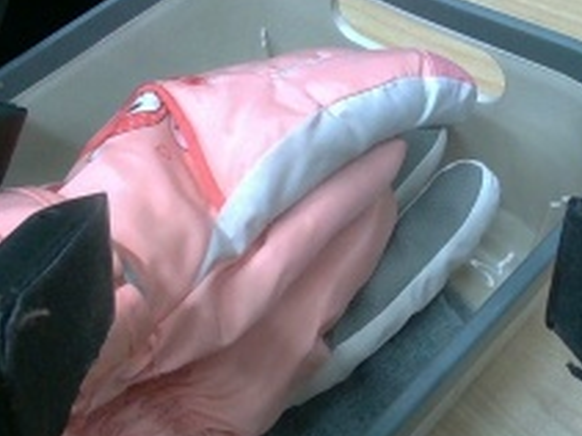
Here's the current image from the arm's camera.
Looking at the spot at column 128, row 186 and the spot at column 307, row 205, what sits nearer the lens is the spot at column 128, row 186.
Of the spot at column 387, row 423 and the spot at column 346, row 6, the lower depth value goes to the spot at column 387, row 423.
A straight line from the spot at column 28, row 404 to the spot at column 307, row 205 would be 4.0 inches long.
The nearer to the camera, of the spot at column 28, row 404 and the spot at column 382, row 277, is the spot at column 28, row 404.
